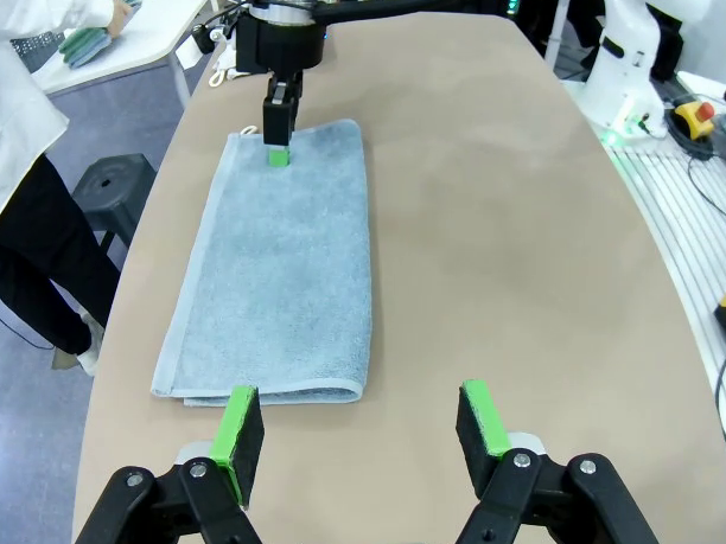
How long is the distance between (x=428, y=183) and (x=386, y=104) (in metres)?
0.167

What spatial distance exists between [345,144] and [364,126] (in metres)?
0.052

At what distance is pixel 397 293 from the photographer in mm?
389

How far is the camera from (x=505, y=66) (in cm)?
63.8

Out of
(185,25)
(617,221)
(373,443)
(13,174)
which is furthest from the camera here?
(185,25)

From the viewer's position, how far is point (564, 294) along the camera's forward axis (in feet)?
1.258

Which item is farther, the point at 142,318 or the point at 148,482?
the point at 142,318

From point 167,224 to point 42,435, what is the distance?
1.300 meters

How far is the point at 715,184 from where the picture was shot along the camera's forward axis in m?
0.688

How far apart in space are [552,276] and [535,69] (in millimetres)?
440

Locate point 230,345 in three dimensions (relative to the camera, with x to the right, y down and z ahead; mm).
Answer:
(-116, 64, 361)

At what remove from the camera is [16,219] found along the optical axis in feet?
2.039

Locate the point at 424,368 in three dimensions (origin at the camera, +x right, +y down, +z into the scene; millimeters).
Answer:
(50, 79, 346)

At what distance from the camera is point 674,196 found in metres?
0.658

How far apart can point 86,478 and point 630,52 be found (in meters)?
0.991

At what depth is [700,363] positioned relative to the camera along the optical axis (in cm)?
33.0

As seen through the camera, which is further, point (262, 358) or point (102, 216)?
point (102, 216)

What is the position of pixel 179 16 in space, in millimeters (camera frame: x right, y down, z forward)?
(-466, -659, 894)

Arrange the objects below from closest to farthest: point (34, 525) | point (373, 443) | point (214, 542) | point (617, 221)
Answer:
point (214, 542) < point (373, 443) < point (617, 221) < point (34, 525)

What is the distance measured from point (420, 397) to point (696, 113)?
0.939 meters

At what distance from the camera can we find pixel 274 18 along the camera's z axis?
1.155 ft

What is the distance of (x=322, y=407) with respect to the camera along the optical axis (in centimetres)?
32.9
